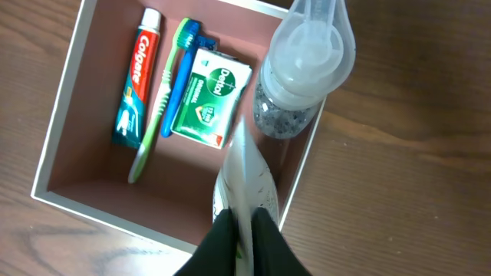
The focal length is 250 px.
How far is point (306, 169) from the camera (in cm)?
26.6
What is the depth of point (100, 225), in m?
0.287
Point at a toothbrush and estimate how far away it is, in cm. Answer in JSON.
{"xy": [186, 31], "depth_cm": 24.4}
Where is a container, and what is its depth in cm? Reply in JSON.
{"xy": [157, 209], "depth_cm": 23.9}
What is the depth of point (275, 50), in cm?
10.8
